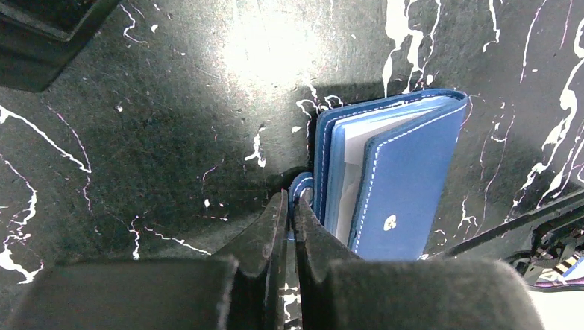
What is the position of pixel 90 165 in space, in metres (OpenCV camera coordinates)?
(-0.072, 0.000, 0.115)

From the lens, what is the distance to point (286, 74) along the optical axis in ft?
0.415

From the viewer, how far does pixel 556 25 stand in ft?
0.564

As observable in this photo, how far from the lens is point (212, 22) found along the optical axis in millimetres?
107

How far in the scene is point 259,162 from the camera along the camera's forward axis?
0.464ft

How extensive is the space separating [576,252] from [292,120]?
390mm

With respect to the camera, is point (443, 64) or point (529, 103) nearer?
point (443, 64)

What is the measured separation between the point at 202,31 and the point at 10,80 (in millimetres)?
58

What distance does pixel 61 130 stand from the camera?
10.6 cm

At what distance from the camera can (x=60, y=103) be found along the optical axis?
0.334 ft

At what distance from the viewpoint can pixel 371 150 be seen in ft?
0.379

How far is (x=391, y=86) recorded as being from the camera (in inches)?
5.88

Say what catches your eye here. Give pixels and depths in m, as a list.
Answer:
- credit cards [351,142]: 0.128 m

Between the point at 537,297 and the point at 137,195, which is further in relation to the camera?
the point at 537,297

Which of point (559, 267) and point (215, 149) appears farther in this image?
point (559, 267)

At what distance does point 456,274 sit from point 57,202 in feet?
0.433

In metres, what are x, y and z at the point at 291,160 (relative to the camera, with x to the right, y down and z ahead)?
(0.000, -0.002, 0.148)

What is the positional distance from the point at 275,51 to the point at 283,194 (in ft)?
0.205
